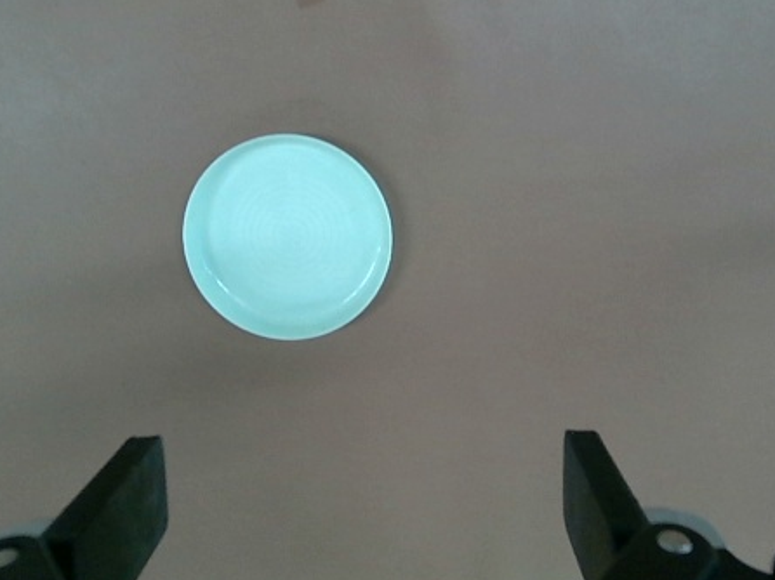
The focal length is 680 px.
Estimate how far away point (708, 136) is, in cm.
59.8
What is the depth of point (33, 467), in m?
0.64
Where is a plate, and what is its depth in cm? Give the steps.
Position in the image: (287, 237)
Edges: (183, 237), (391, 237)
Apparent size = 391 - 183 = 208 px
True size ≈ 18.7 cm
Depth = focal length * true size / apparent size = 680 * 18.7 / 208 = 61.1 cm
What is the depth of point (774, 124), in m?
0.60
